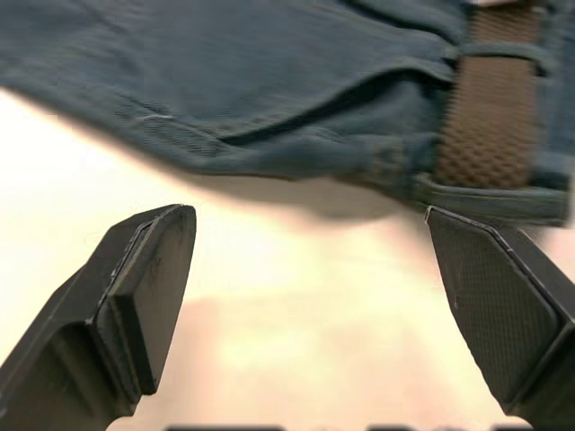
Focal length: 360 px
Q: Kindly provide the distance between the point at (354, 277) and the point at (142, 214).
A. 19 centimetres
B. 4 centimetres
C. 9 centimetres
A: C
Q: Kindly provide the distance between the point at (133, 103) and the point at (336, 153).
A. 2 centimetres
B. 10 centimetres
C. 5 centimetres
A: B
Q: Kindly provide the distance between the point at (112, 118) and the point at (536, 155).
A. 2 centimetres
B. 4 centimetres
C. 9 centimetres
D. 19 centimetres
A: D
Q: Which sits further from the lens, the point at (142, 214) or the point at (133, 103)?
A. the point at (133, 103)
B. the point at (142, 214)
A: A
